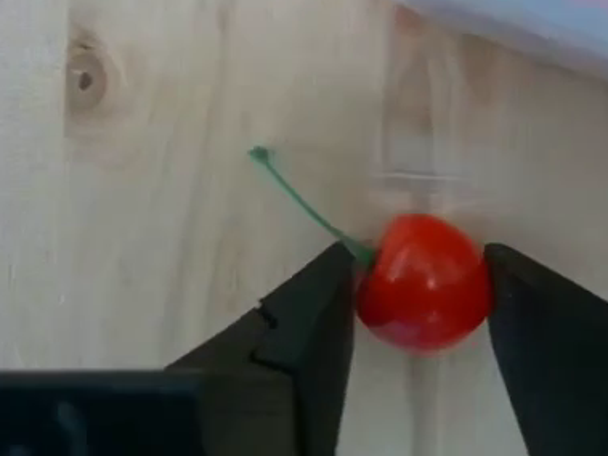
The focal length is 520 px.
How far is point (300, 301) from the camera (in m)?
0.077
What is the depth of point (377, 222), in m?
0.113
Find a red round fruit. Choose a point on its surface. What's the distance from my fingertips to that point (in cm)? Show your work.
Where the fingertips would meet: at (421, 263), depth: about 11.0 cm
Red round fruit: at (424, 289), depth: about 9.7 cm
Forward = object depth - fingertip depth = 9.7 - 11.0 = -1.3 cm
Right of the fingertips: about -0.1 cm
Down from the fingertips: about 0.3 cm
Total distance = sqrt(forward^2 + right^2 + down^2) = sqrt((-1.3)^2 + (-0.1)^2 + 0.3^2) = 1.3 cm
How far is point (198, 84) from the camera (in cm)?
10.8
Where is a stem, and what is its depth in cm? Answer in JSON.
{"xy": [260, 153], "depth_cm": 11.0}
